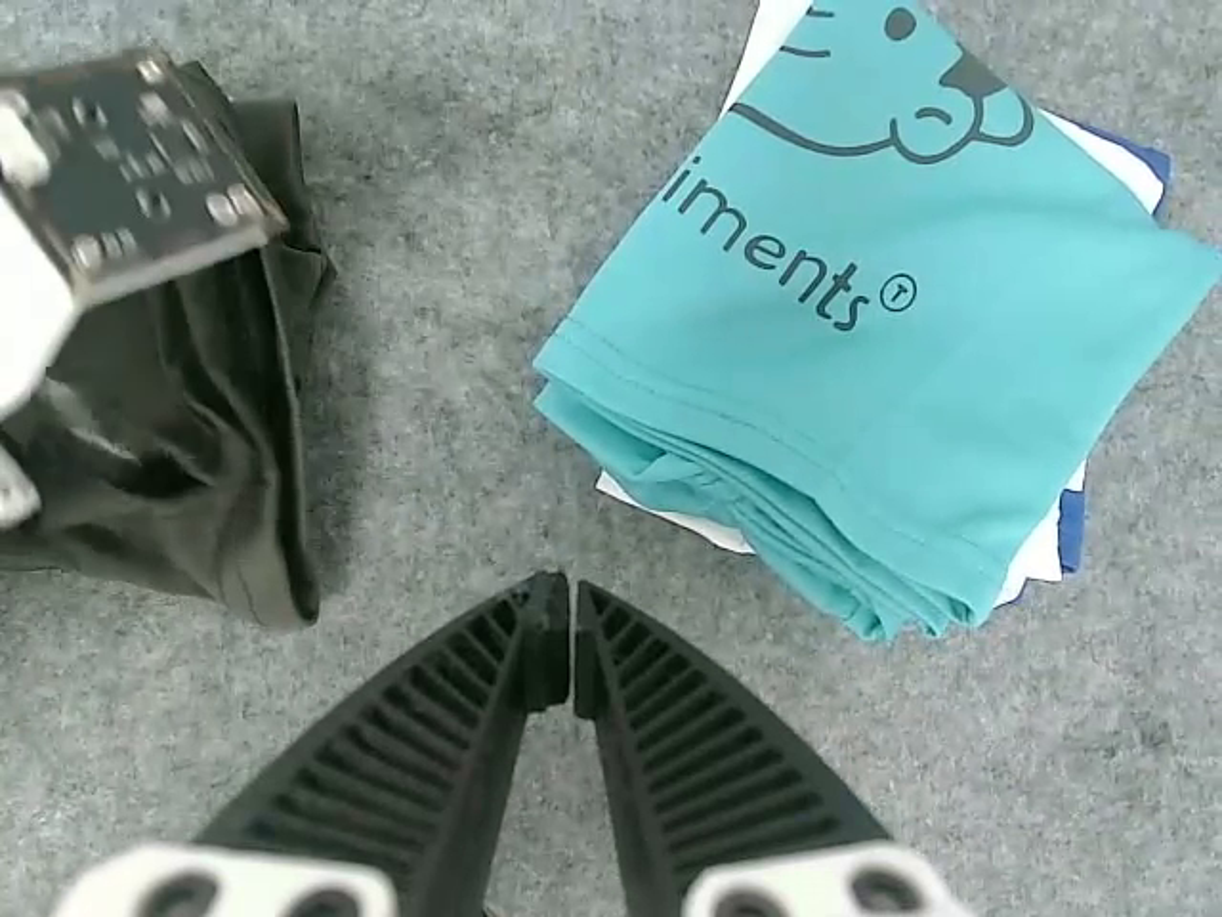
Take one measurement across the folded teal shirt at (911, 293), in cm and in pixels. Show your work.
Real size ≈ 16.0 cm
Edges: (750, 553), (1030, 103)
Size in pixels = √((1030 - 750)² + (553 - 103)²) = 530 px
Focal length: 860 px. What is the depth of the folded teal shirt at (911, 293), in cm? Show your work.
Distance from the camera = focal length × real size / size in pixels = 860 × 16.0 / 530 = 26.0 cm
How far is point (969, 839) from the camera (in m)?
0.306
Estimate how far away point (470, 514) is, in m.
0.281
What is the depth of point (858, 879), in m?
0.074
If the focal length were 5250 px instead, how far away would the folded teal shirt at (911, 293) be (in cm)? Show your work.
Distance from the camera = focal length × real size / size in pixels = 5250 × 16.0 / 530 = 158.5 cm
